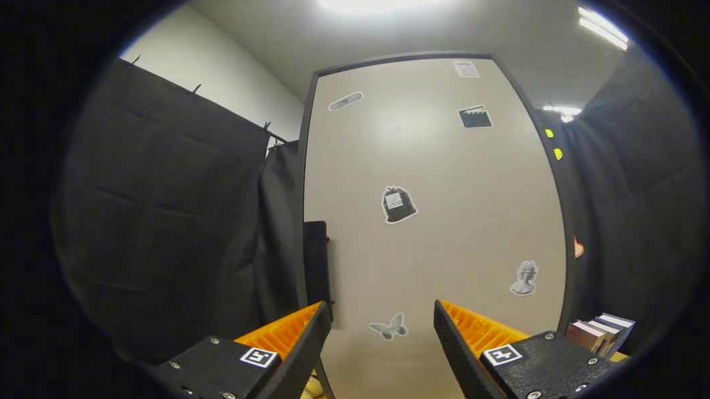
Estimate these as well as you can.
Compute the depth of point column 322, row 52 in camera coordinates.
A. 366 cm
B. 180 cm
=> B
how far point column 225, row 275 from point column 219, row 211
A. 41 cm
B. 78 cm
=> A
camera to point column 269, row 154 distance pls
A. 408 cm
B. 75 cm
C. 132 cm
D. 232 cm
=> C
